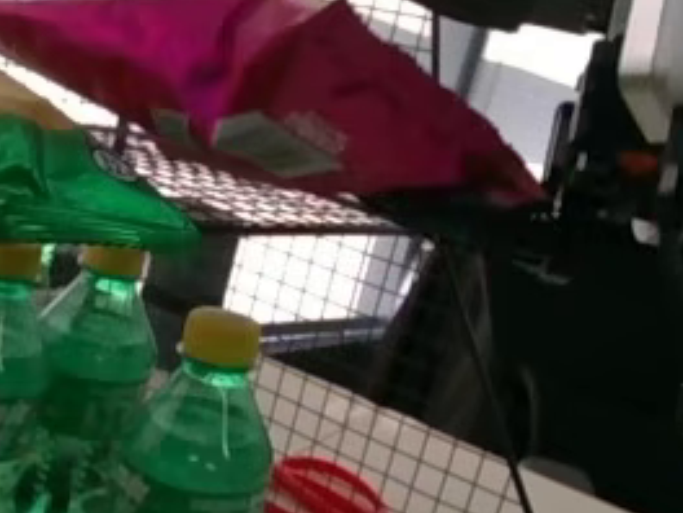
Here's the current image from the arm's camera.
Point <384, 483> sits 26.5 inches from the camera.
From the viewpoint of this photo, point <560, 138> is 14.3 inches away.
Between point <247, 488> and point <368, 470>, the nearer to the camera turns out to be point <247, 488>.
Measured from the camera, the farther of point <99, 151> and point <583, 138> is point <583, 138>.
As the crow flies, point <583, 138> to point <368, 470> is 15.7 inches.
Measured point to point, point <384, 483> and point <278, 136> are 16.3 inches apart.
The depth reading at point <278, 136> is 12.0 inches.
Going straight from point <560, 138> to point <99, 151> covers 7.5 inches.
